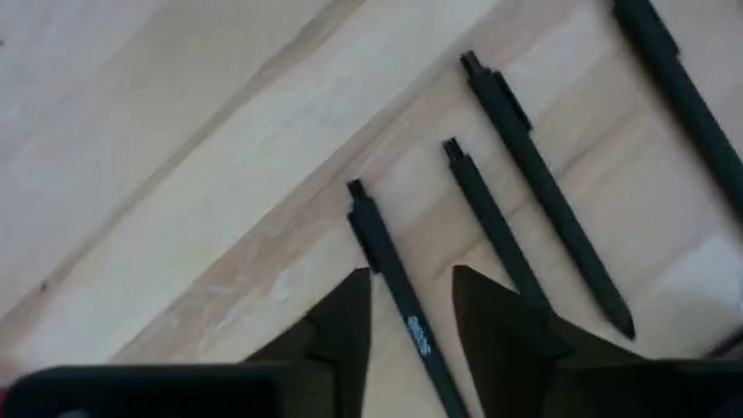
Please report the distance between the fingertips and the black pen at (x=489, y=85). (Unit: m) The fingertips are 0.096 meters from the black pen at (x=489, y=85).
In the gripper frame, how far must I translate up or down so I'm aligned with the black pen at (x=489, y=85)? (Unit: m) The up/down offset of the black pen at (x=489, y=85) from the tool axis, in the end effector's frame, is 0.052 meters up.
